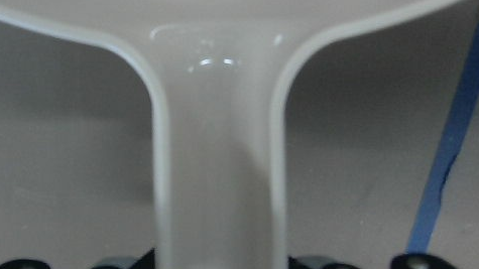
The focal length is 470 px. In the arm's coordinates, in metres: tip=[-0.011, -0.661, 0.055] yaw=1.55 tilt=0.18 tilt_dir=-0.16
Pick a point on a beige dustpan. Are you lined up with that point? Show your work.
Beige dustpan: at (218, 179)
Where the gripper would land: (208, 231)
Offset right in the image: about 0.004 m
Offset up in the image: about 0.020 m
Image right, in the arm's axes = (cos(yaw), sin(yaw)) = (cos(1.55), sin(1.55)) = (0.021, 1.000)
Image up, in the arm's axes = (-sin(yaw), cos(yaw)) = (-1.000, 0.021)
Move = offset right * image right + offset up * image up = 0.004 * (0.021, 1.000) + 0.020 * (-1.000, 0.021) = (-0.020, 0.004) m
Target = tip + move = (-0.011, -0.661) + (-0.020, 0.004) = (-0.031, -0.657) m
Length of the move = sqrt((-0.020)^2 + 0.004^2) = 0.02040 m
Lined up (within 0.02 m)? 0.02040 >= 0.02, so no
